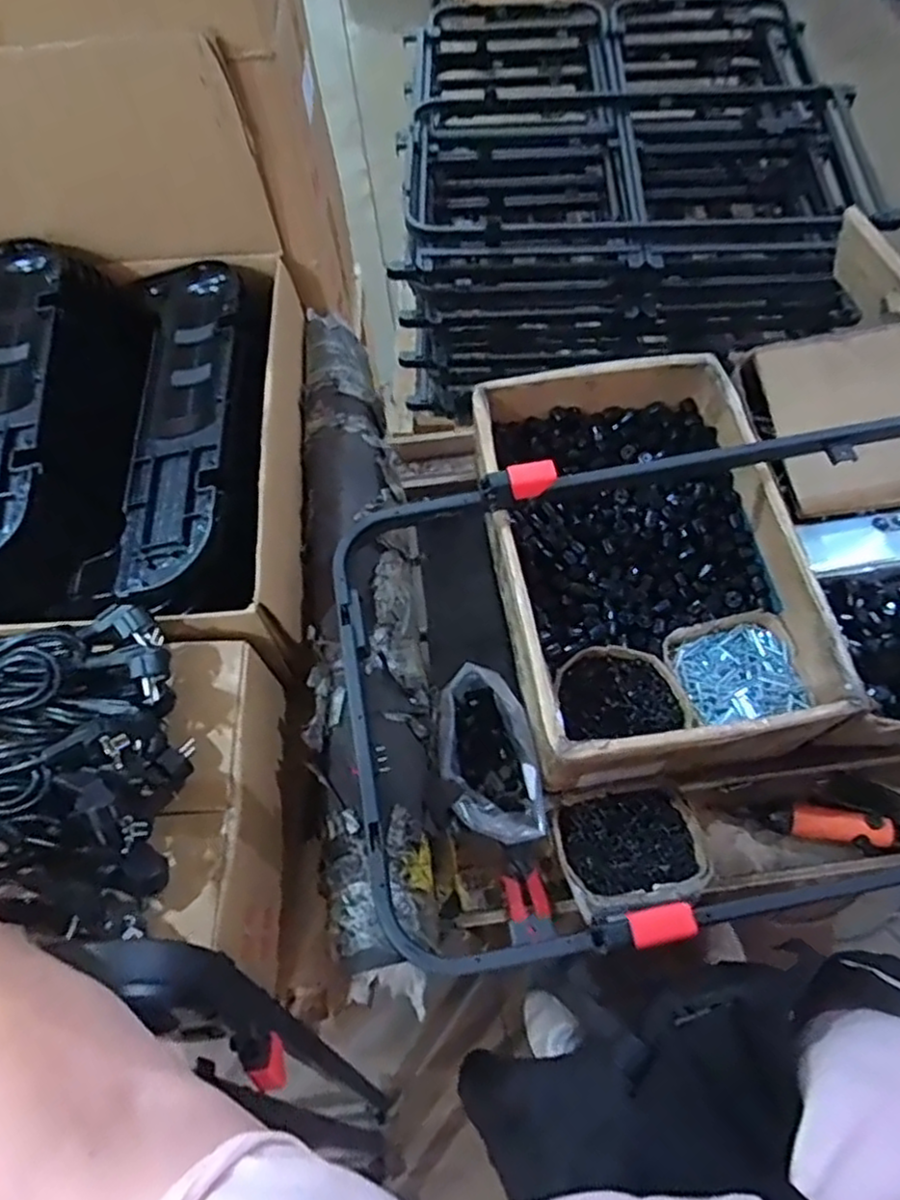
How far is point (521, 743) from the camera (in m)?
0.80
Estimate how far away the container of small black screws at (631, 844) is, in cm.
82.3
